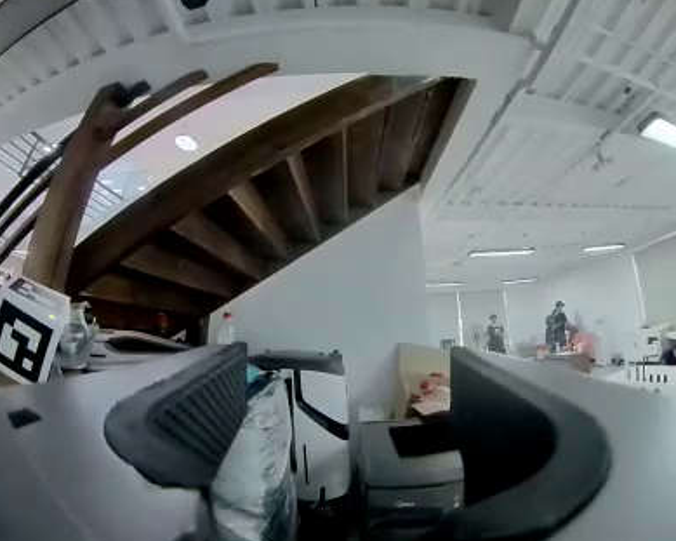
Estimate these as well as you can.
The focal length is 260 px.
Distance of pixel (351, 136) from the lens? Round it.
The z-distance from the camera to pixel (351, 136) is 50 in.
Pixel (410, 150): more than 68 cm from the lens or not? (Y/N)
Y.
